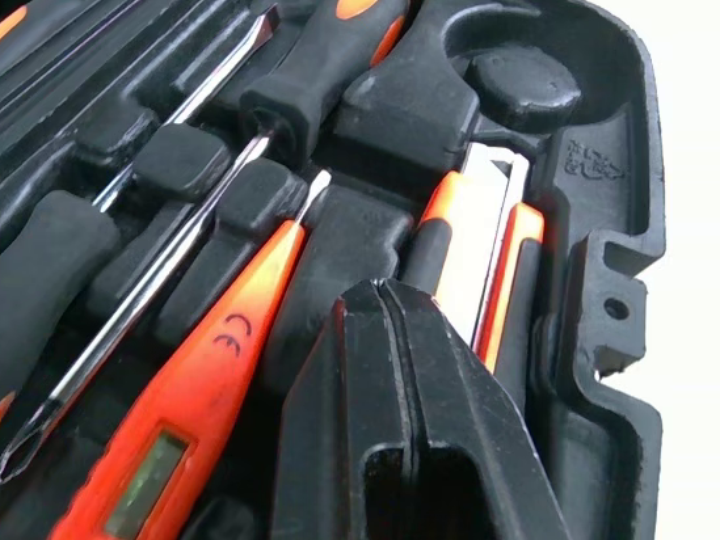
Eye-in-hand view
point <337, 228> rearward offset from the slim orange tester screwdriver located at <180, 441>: 3cm
